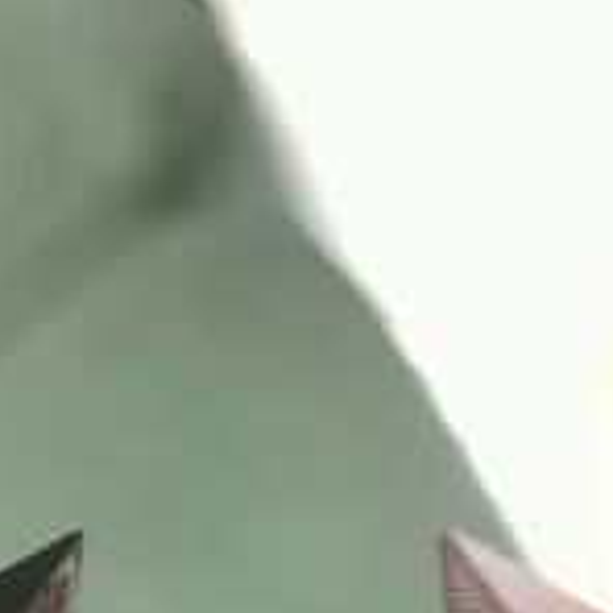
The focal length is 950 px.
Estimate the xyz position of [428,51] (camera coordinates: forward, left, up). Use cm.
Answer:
(21.7, -2.7, 5.6)

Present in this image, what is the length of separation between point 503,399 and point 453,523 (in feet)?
0.126

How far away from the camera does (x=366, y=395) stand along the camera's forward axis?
0.813ft

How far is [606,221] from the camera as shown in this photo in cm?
21.0

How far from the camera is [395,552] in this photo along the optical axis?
0.258 meters

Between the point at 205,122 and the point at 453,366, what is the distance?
0.291 feet

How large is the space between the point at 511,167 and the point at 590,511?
84 millimetres

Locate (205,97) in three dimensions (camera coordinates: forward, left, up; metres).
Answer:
(0.244, 0.026, 0.053)

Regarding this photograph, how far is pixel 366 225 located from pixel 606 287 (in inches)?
2.27

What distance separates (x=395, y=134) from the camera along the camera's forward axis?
226mm

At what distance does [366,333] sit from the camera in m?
0.243

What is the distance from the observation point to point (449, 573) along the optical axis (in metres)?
0.186

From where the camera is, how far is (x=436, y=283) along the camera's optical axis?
231 millimetres

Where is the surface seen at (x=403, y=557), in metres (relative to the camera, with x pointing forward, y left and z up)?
(0.258, -0.027, -0.069)

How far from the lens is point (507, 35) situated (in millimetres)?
208

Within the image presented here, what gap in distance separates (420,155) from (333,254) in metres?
0.034

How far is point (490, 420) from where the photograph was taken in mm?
235

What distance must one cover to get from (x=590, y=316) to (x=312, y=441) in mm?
82
